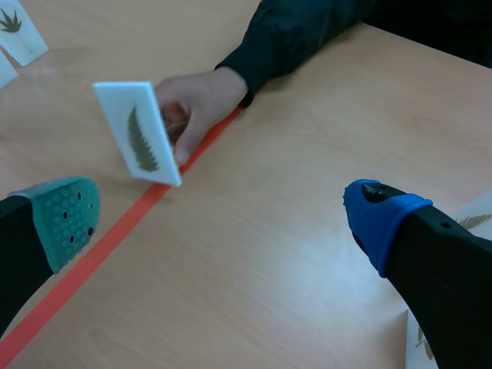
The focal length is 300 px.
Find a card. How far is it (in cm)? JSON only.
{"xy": [128, 104], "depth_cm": 26.9}
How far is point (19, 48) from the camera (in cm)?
42.2
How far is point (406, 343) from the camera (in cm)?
28.0
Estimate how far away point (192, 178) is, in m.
0.357
